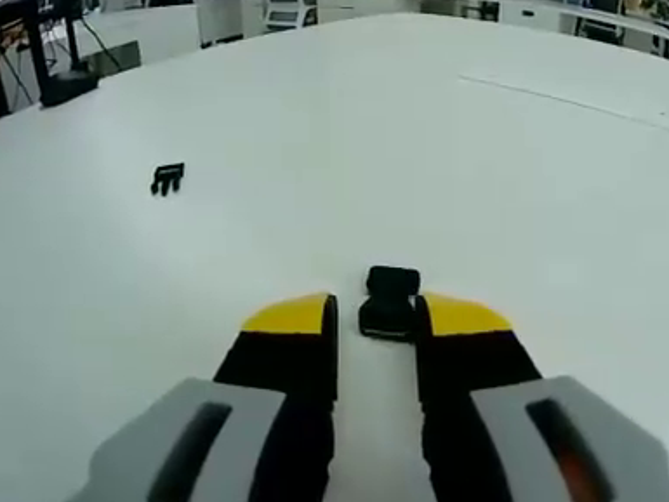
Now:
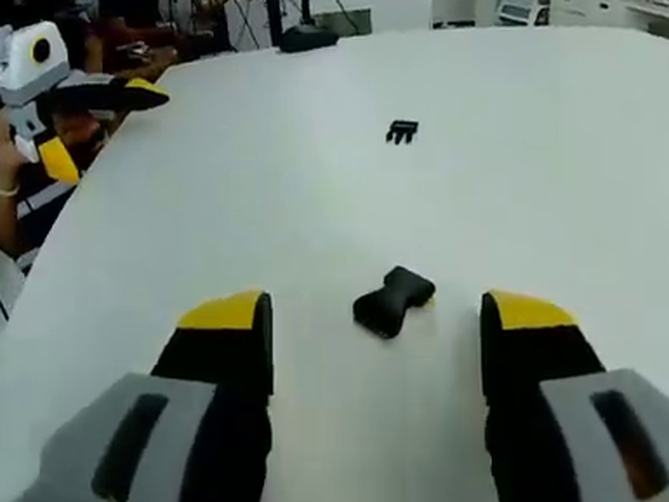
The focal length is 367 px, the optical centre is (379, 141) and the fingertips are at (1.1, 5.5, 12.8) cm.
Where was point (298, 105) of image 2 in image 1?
[60, 168]
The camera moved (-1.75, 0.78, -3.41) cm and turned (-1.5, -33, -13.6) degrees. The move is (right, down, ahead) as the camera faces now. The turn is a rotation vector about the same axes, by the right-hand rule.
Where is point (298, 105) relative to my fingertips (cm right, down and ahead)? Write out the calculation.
Same point in image 1: (60, 168)
Lens distortion: too large to triangulate
Estimated depth ≈ 34.4 cm
Right of the camera ≈ -7.8 cm
Down from the camera ≈ -3.5 cm
Offset = (right, down, depth) − fingertips = (-7.8, -3.5, 34.4) − (1.1, 5.5, 12.8) = (-8.9, -9.0, 21.6) cm
Is that point where the fingertips would close? no
